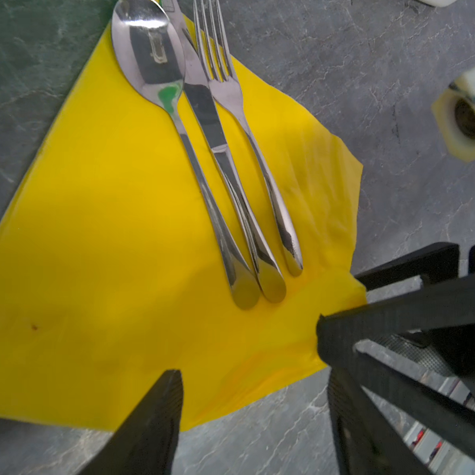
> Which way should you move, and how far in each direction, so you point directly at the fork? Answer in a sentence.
Lining up the fingers on the fork means moving them 0.019 m to the left and 0.105 m up.
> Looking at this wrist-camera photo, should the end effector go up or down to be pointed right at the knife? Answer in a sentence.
From the wrist cam's viewpoint, getting the tool on the knife means going up.
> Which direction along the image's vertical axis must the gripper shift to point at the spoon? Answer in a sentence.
Going by the hand-eye camera, the hand must shift toward the spoon up.
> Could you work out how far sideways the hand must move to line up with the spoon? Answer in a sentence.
Relative to the jaws, the side-to-side position of the spoon is 0.051 m to the left.
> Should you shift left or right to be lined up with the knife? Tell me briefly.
The knife lies to the gripper's left.
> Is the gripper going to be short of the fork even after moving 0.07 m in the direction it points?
yes
